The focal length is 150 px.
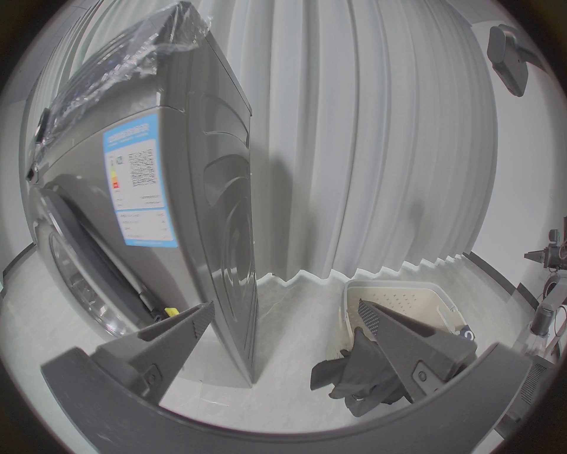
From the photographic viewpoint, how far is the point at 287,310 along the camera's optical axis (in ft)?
2.331

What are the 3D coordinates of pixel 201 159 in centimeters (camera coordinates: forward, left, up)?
(13.8, 8.4, 6.9)

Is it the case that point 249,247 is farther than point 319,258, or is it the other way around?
point 319,258

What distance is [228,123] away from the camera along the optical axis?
0.683 ft

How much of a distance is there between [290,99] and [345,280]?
3.316ft

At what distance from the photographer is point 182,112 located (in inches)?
3.63

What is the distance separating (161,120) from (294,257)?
80.0 centimetres

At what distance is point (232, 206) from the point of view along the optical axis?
0.895 feet

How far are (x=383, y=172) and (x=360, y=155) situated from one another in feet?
0.535

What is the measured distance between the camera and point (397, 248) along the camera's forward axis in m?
0.888

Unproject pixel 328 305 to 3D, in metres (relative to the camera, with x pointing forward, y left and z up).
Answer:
(0.735, -0.236, -0.415)

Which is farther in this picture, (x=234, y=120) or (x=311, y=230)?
(x=311, y=230)

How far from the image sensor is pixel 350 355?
0.229 m

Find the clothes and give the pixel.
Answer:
[360, 378]

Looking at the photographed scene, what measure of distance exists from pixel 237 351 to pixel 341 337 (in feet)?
0.796

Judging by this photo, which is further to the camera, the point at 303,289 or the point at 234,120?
the point at 303,289

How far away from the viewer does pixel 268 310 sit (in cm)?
70.7

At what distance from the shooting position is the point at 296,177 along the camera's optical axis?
62.9 cm

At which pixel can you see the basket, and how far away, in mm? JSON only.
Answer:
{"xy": [413, 298], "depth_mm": 413}
